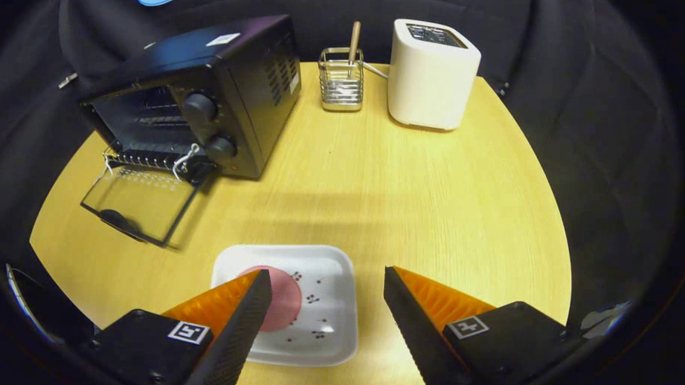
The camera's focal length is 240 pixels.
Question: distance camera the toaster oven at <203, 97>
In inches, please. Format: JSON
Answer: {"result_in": 7.5}

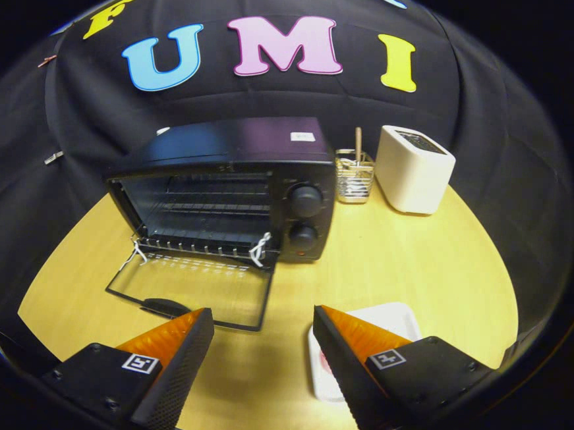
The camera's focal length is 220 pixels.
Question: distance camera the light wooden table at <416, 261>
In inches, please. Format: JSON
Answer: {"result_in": 13.2}

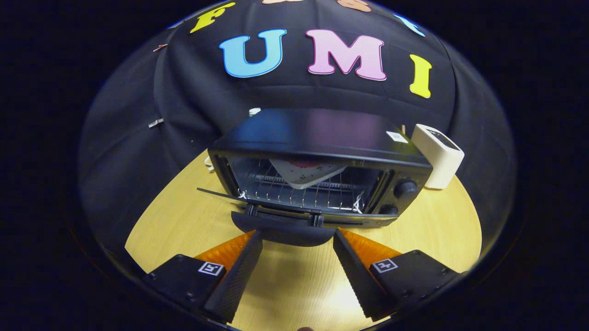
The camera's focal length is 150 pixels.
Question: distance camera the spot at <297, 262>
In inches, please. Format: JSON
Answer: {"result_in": 8.5}

